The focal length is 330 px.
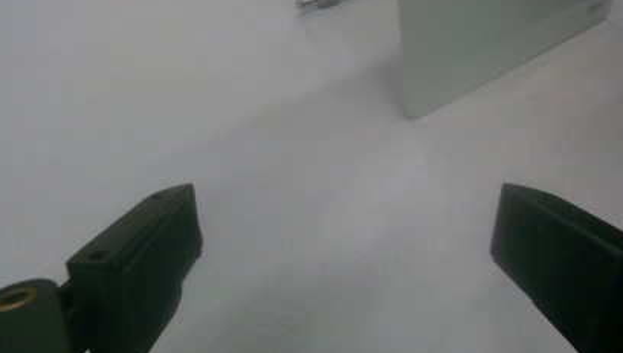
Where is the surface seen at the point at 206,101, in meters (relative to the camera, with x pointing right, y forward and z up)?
(-0.063, 0.201, 0.045)

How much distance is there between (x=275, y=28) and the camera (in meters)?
0.251

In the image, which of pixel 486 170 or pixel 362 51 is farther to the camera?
pixel 362 51

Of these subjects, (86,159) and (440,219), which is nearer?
(440,219)

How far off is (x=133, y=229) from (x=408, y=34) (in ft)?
0.499

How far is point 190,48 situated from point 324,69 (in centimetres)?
9.8

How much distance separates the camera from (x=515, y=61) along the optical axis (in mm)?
219

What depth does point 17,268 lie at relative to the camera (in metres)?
0.138

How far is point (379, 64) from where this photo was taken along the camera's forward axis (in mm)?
224

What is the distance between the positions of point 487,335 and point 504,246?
0.187 feet

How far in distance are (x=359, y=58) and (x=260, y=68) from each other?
0.223ft

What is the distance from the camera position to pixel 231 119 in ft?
0.628

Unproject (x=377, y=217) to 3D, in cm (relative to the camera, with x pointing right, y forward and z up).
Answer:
(3.1, 15.3, -1.9)

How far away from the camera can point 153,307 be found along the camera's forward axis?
6.8 centimetres

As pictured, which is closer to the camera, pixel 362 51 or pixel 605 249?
pixel 605 249

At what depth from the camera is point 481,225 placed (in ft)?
0.493

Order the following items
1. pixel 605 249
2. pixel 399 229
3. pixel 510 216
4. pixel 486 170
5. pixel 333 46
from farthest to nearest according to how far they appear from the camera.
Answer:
pixel 333 46 → pixel 486 170 → pixel 399 229 → pixel 510 216 → pixel 605 249

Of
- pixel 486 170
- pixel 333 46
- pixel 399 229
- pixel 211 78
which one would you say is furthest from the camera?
pixel 333 46

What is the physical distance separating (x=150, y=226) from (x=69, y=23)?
272 mm

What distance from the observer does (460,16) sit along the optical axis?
177 millimetres

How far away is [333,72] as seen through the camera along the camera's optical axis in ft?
0.716

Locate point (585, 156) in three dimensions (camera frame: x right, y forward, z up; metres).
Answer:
(0.146, 0.175, 0.011)

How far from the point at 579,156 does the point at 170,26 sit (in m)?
0.282
